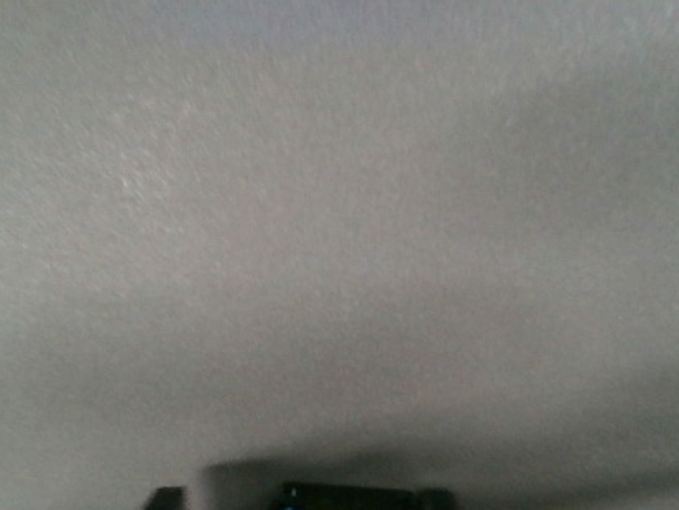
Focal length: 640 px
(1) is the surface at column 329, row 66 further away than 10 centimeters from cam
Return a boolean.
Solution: True
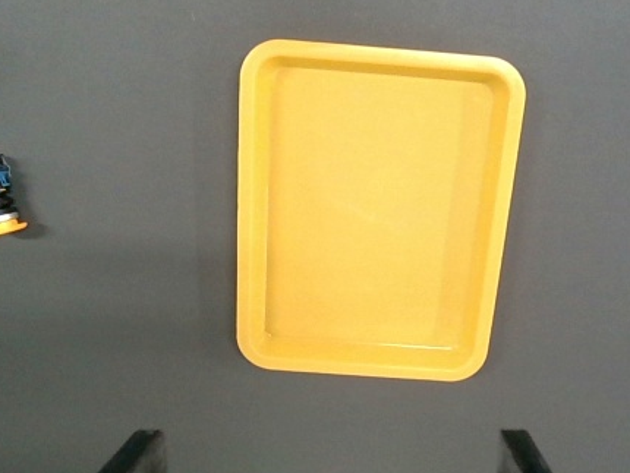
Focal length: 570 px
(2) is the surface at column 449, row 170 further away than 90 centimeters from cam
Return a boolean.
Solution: False
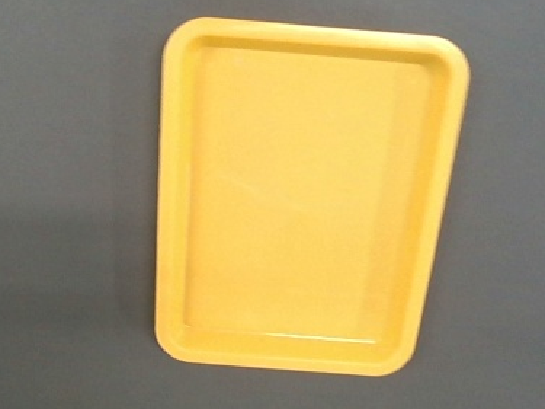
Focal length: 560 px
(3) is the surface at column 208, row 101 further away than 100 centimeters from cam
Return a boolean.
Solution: False
